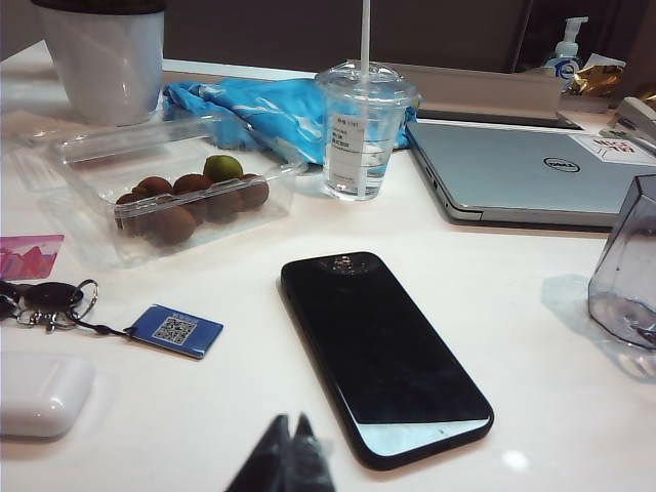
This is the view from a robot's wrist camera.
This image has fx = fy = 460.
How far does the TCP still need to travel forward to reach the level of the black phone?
About 0.151 meters.

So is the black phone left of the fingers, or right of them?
Right.

